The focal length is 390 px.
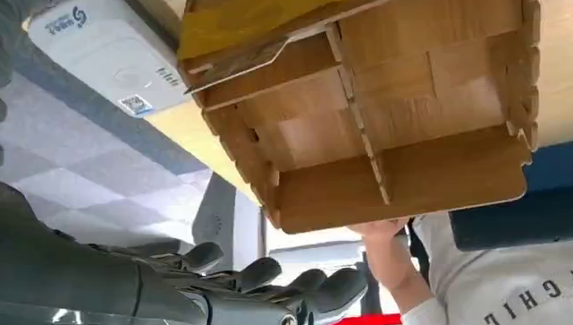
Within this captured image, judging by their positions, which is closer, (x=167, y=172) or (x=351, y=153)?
(x=351, y=153)

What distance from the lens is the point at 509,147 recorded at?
300 millimetres

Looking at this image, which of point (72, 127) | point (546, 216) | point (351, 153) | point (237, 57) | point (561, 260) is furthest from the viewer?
point (72, 127)

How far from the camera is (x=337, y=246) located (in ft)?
12.439

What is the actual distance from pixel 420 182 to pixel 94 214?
3.143 metres

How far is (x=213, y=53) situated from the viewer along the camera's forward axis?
0.828 feet

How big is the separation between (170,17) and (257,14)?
0.090m

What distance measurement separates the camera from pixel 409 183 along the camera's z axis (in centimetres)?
31.8

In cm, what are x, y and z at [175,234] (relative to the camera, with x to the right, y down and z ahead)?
(-101.9, 65.7, 346.4)

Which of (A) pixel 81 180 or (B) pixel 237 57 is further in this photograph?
(A) pixel 81 180

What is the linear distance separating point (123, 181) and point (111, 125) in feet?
2.175

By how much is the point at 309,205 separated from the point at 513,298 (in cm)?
71.8

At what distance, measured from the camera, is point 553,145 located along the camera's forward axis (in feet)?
1.685

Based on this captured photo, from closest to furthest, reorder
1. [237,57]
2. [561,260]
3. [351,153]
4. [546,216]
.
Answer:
[237,57] < [351,153] < [546,216] < [561,260]

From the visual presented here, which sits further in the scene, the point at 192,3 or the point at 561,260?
the point at 561,260

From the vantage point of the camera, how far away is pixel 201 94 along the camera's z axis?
0.274 meters

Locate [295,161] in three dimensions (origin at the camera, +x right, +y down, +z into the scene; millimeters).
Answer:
(8, 0, 362)

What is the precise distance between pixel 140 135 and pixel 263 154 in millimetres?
1787

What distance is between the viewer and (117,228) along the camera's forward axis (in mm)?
3305

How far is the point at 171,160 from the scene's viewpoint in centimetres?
222.6

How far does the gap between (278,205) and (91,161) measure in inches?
85.71

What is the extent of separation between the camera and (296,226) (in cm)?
34.3

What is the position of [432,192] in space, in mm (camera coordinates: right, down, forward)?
(113, 23, 307)
